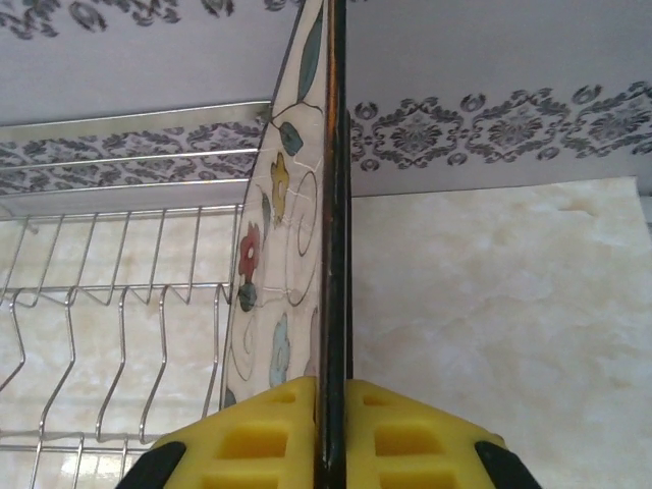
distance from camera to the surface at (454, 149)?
That's 10.4 inches.

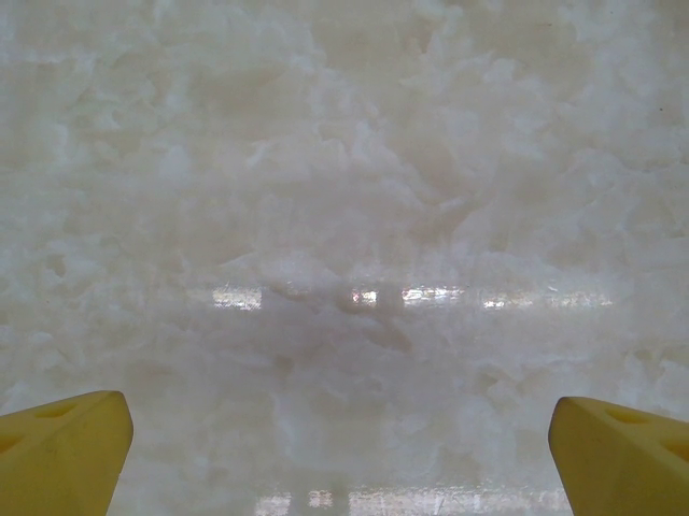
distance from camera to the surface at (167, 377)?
That's 9.8 inches.

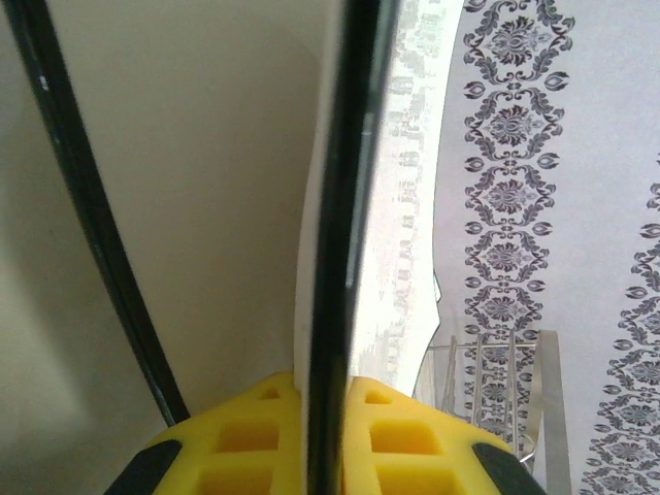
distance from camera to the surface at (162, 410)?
That's 3.5 inches.

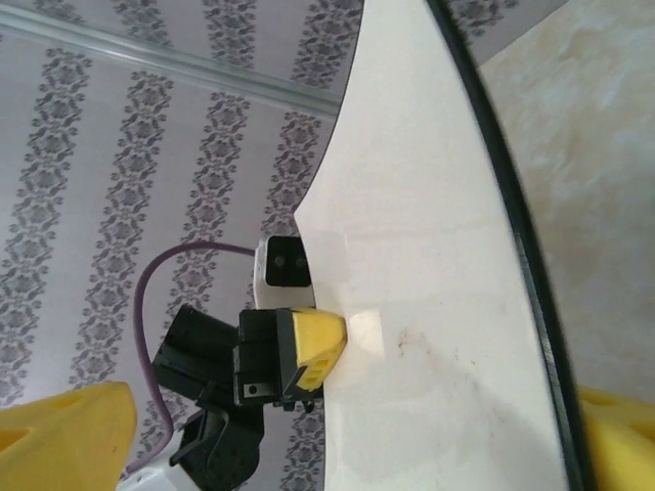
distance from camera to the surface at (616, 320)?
That's 10.7 inches.

